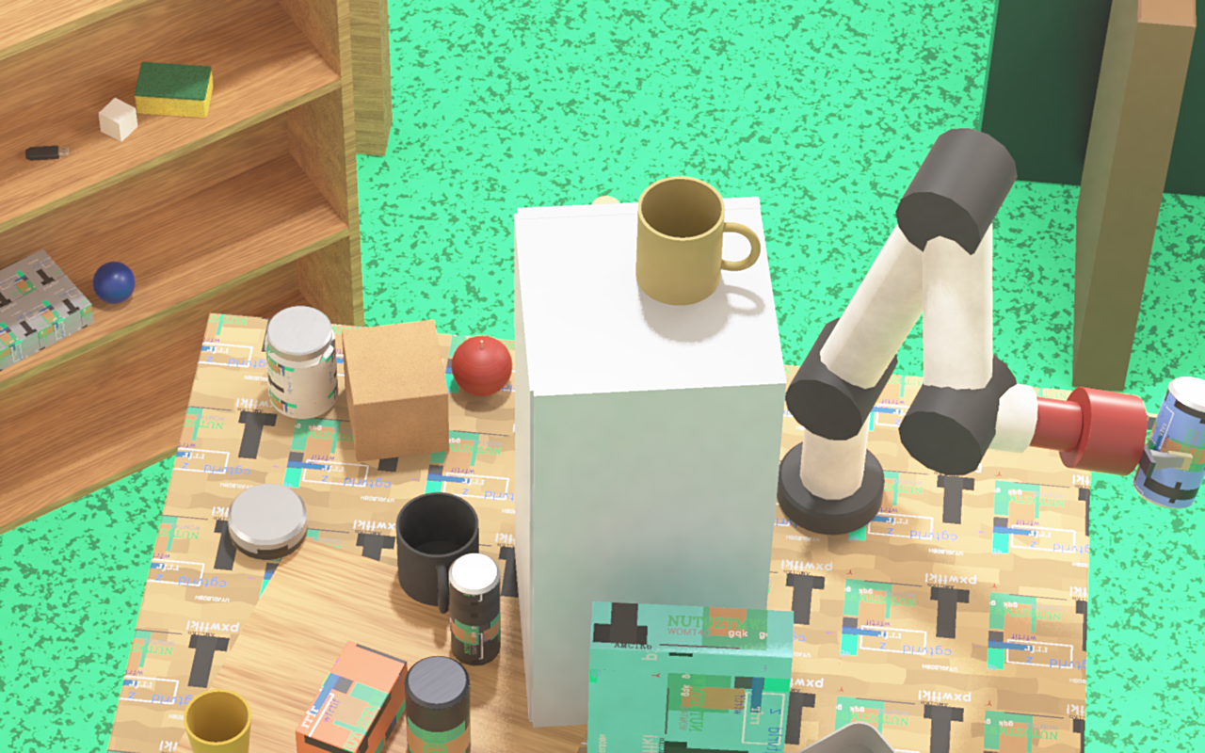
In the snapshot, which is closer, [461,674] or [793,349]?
[461,674]

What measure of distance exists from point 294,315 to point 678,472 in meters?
0.681

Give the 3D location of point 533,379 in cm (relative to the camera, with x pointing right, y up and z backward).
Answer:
(-6.4, -0.3, -334.9)

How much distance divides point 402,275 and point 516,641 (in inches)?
59.06

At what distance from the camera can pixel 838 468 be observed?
3863mm

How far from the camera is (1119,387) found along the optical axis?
510.8 centimetres

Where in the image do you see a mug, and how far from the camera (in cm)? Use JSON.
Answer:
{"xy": [684, 241], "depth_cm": 334.4}

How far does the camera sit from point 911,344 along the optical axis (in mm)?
5169

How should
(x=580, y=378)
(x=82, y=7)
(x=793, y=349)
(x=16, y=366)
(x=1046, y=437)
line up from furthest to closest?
(x=793, y=349) > (x=16, y=366) > (x=82, y=7) > (x=1046, y=437) > (x=580, y=378)

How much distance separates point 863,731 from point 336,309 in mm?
1580

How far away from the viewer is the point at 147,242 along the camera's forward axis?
15.960ft

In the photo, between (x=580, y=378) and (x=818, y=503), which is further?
(x=818, y=503)

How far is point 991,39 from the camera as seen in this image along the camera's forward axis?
5223mm

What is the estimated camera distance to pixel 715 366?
336.4 cm

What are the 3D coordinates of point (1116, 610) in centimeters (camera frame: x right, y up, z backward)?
(69.5, -31.7, -486.6)

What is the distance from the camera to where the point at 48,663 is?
4778 millimetres

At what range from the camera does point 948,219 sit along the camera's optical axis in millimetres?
3482

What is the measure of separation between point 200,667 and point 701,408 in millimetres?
719
